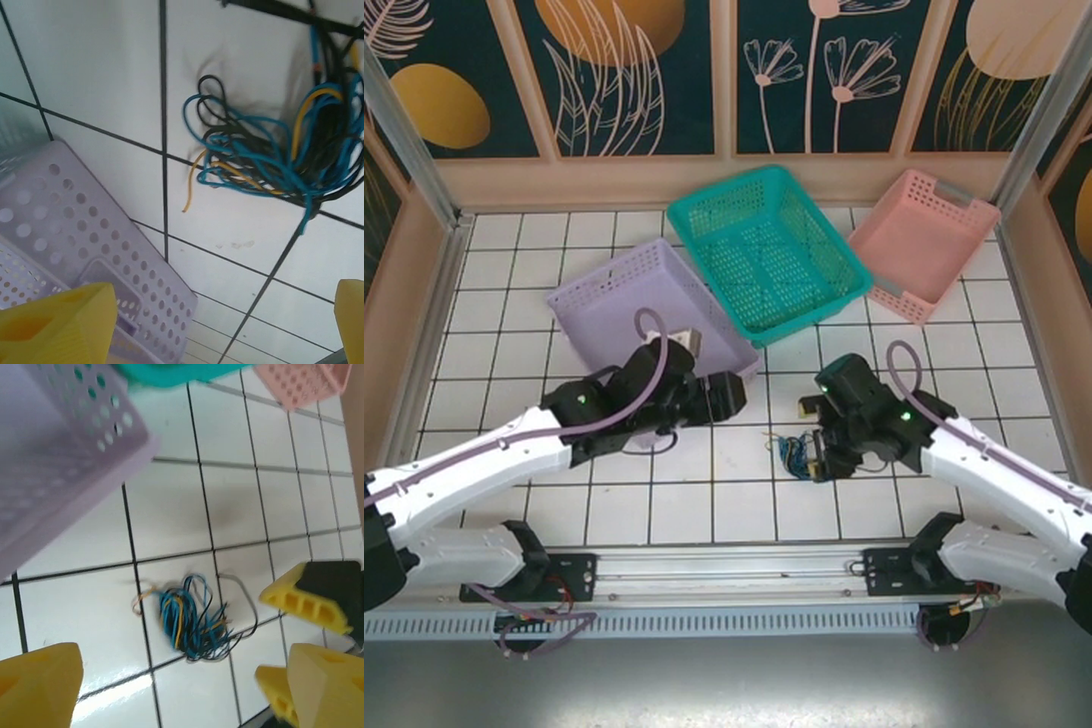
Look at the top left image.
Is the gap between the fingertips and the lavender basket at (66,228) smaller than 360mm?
yes

